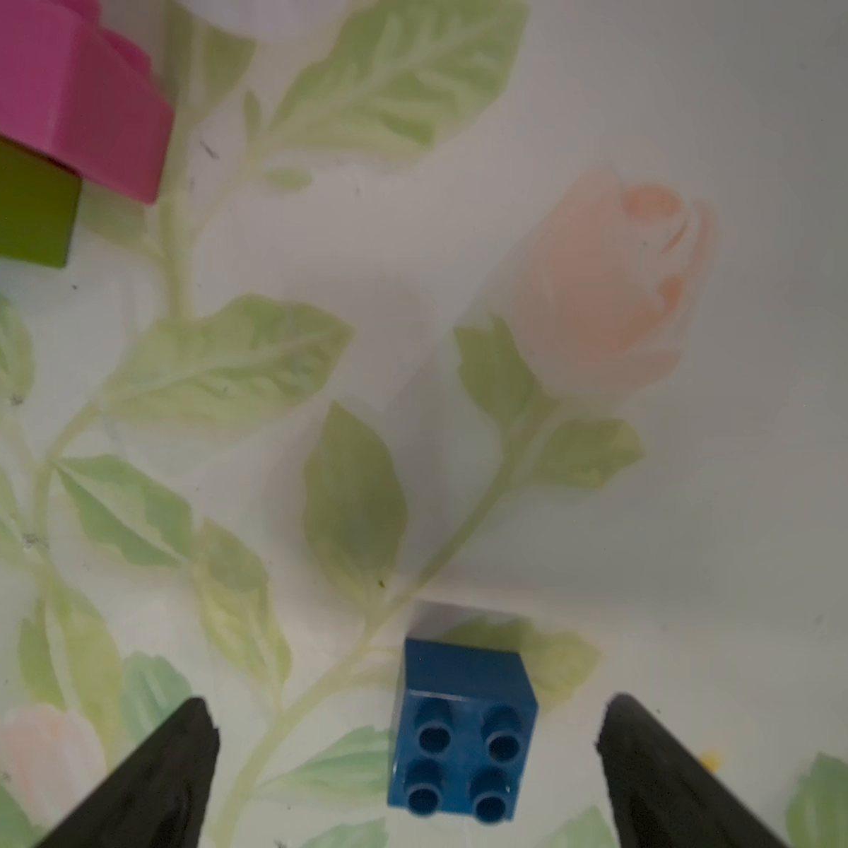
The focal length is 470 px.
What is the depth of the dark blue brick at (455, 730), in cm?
11.2
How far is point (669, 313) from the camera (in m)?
0.11
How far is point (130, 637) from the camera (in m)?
0.13
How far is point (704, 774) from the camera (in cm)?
7.1
